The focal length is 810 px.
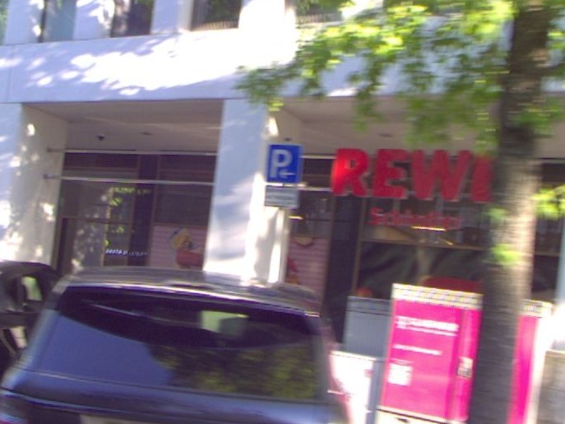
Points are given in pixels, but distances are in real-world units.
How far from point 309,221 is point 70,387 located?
14036 mm

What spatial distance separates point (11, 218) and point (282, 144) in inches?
167

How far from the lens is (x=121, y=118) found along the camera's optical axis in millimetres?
11627

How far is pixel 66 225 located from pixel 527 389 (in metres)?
13.9

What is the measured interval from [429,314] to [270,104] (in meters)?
3.15

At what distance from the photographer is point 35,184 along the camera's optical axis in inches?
468

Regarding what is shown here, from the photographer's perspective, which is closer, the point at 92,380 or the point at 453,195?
the point at 92,380

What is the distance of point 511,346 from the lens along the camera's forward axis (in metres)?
4.88

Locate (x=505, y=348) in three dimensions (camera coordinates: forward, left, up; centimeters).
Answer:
(487, -129, -77)

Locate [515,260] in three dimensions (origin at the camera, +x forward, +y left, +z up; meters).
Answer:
(4.87, -1.33, -0.28)

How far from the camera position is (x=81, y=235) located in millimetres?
18798

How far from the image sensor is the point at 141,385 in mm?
3458

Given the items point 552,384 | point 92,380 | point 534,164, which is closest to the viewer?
point 92,380

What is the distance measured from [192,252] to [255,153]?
494 cm

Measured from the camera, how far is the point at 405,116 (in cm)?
618

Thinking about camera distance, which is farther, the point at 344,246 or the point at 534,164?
the point at 344,246

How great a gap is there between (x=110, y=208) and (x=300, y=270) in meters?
7.86

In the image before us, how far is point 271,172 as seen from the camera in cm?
907

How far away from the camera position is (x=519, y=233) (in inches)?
194

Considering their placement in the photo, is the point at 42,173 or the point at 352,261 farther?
the point at 352,261

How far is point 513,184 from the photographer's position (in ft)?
16.4

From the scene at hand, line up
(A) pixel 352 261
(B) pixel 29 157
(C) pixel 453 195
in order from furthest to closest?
(A) pixel 352 261, (B) pixel 29 157, (C) pixel 453 195

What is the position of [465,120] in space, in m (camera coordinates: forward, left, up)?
(6.15, -1.30, 0.62)
